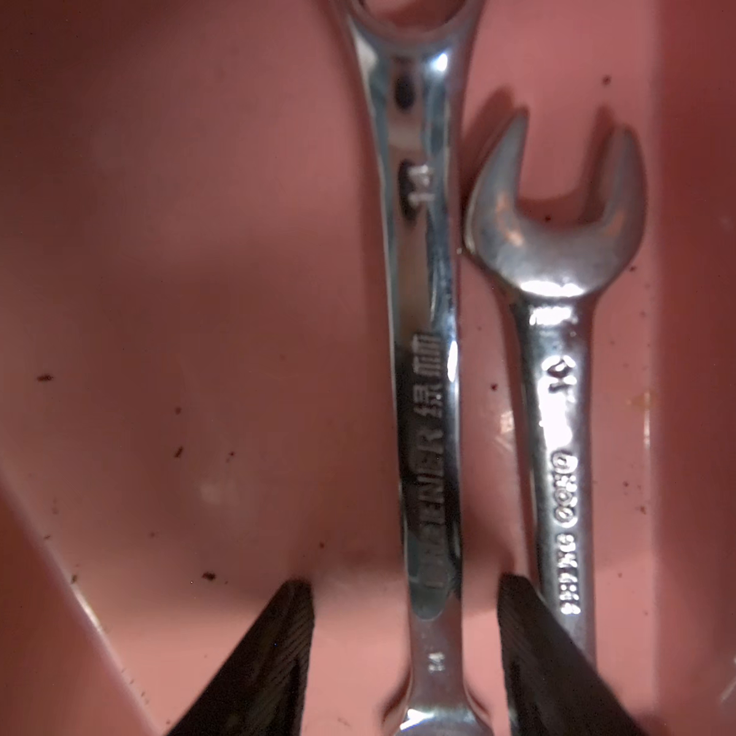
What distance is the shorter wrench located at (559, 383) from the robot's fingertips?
57 mm

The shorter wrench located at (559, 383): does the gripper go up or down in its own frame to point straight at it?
up

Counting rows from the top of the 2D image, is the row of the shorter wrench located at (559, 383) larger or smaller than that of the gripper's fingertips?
smaller

